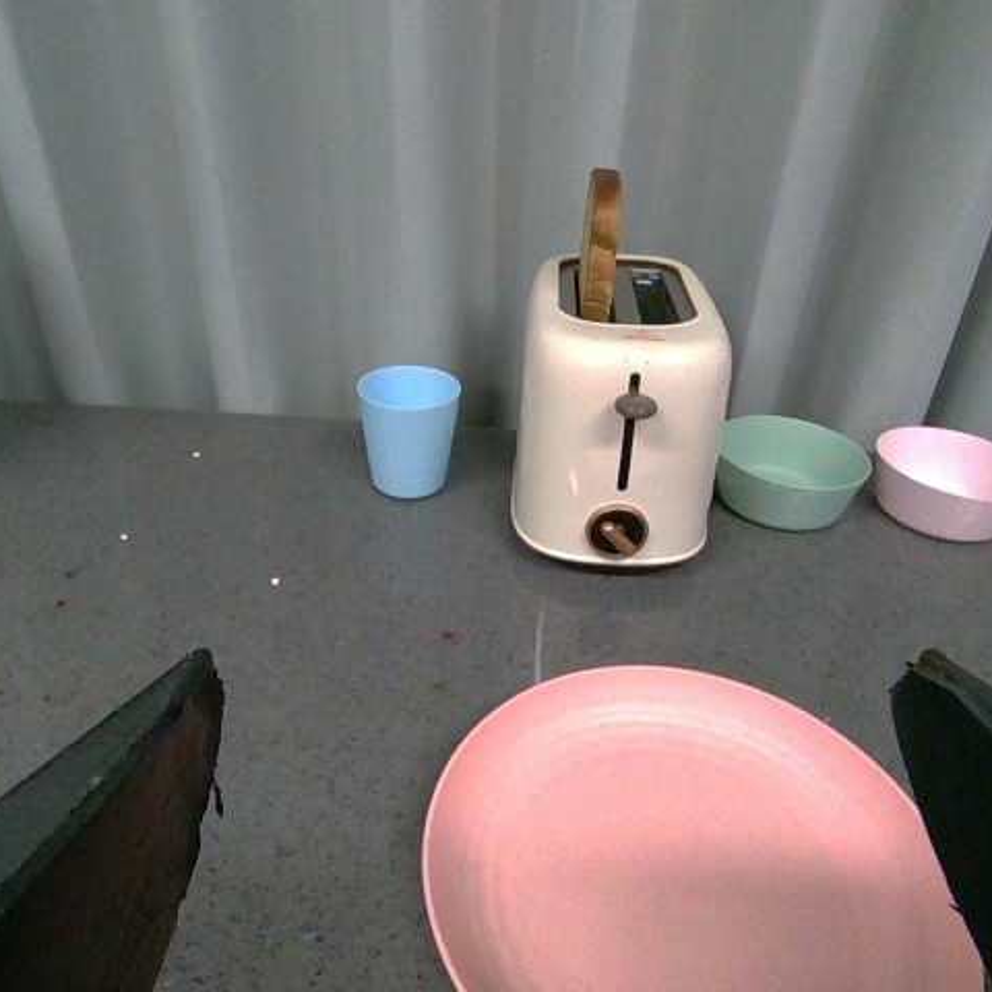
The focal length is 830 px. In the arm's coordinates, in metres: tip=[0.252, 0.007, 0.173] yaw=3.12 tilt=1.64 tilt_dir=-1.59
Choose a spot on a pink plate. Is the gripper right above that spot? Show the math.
Pink plate: pixel (691, 838)
Spot straight below the gripper: below the image
Offset right in the image ≈ 0.098 m
Offset up in the image ≈ 0.198 m
Image right, in the arm's axes = (cos(yaw), sin(yaw)) = (cos(3.12), sin(3.12)) = (-1.000, 0.022)
Image up, in the arm's axes = (-sin(yaw), cos(yaw)) = (-0.022, -1.000)
Move = offset right × image right + offset up × image up = 0.098 × (-1.000, 0.022) + 0.198 × (-0.022, -1.000) = (-0.102, -0.196) m
New position = tip + move = (0.252, 0.007) + (-0.102, -0.196) = (0.150, -0.189) m
Length of the move = √((-0.102)² + (-0.196)²) = 0.221 m
Lined up (within 0.02 m)? 0.221 ≥ 0.02, so no
